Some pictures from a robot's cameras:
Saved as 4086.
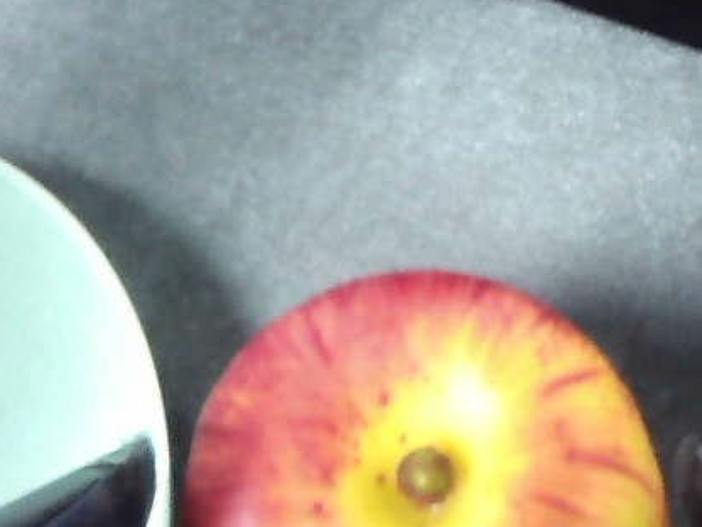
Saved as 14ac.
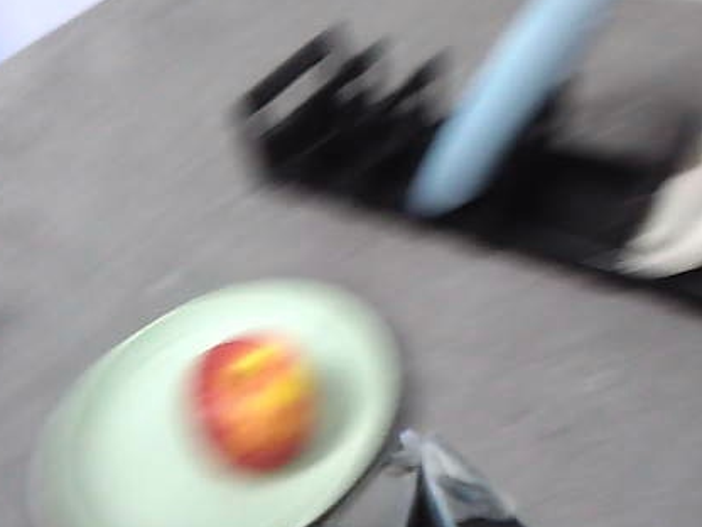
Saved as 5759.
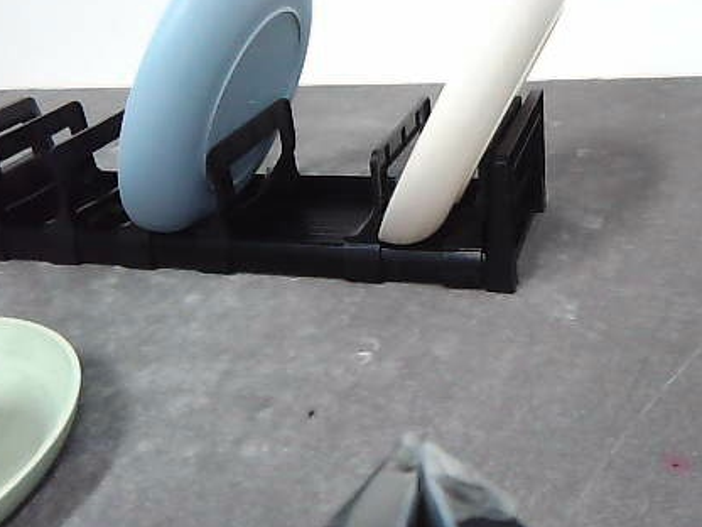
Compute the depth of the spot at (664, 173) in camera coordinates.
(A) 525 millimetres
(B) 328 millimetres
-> (A)
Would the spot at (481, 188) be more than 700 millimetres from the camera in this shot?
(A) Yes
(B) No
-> (B)
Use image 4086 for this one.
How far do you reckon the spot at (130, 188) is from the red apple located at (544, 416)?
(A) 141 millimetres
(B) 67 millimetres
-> (A)
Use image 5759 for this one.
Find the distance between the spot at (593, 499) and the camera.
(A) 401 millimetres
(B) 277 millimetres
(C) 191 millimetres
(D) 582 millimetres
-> (B)
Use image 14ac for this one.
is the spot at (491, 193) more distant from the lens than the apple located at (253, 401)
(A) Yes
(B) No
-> (A)
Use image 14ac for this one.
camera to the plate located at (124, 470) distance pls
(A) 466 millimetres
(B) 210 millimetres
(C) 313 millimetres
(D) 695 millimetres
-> (A)
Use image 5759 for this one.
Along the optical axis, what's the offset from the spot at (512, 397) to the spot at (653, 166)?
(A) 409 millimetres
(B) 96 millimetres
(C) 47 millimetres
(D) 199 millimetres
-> (D)
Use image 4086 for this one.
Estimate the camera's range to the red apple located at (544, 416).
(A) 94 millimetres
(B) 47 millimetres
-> (A)
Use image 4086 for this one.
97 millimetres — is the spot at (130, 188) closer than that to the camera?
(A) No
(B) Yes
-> (A)
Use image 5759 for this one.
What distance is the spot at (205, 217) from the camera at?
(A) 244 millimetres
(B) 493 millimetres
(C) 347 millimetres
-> (B)
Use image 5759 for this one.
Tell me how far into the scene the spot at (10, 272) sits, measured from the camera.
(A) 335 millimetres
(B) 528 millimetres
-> (B)
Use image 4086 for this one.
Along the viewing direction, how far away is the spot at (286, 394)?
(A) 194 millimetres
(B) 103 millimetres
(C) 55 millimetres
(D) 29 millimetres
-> (B)
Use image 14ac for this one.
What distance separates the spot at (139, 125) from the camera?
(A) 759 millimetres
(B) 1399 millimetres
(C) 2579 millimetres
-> (A)
